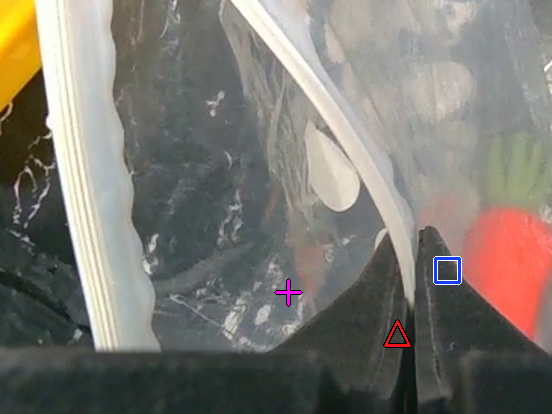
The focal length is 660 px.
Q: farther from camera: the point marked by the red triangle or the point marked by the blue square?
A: point marked by the blue square
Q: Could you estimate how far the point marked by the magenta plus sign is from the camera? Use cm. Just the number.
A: 39.4
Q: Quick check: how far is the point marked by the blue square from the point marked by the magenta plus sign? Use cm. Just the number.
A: 28.2
